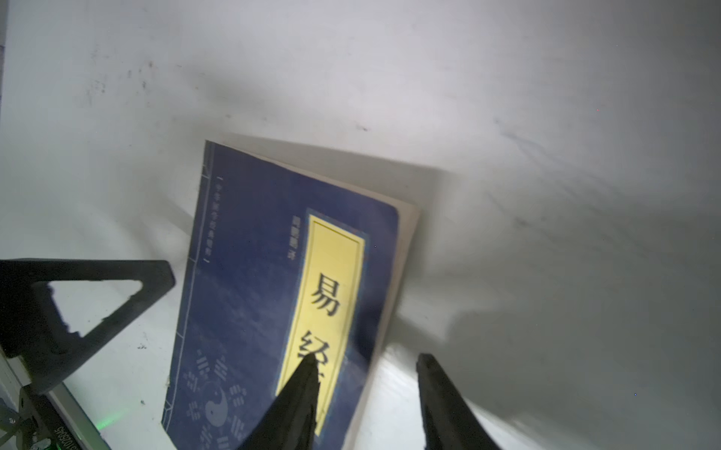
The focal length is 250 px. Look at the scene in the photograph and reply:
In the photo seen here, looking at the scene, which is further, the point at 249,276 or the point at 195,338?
the point at 195,338

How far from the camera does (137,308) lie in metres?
0.140

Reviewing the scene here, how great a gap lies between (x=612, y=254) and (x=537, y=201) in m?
0.027

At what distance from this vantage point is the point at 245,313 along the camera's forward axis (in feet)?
0.468

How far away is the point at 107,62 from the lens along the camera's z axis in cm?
20.0

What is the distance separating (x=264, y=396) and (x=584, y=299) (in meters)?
0.155

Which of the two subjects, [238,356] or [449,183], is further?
[238,356]

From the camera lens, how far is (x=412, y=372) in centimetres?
11.5

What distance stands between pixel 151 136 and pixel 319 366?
0.612 ft

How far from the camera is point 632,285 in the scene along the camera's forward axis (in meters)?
0.082

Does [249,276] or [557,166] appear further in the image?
[249,276]

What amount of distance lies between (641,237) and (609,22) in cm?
6.6

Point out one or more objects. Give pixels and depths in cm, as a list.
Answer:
- navy book (254, 311): 14.0 cm

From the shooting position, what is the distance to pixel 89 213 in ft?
0.718

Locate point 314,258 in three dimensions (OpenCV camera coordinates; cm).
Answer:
(-2.4, 1.6, 11.8)

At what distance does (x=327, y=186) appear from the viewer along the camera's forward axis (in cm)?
10.8

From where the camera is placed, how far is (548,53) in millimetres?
88

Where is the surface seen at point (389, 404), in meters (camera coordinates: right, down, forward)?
(0.012, 0.080, 0.120)
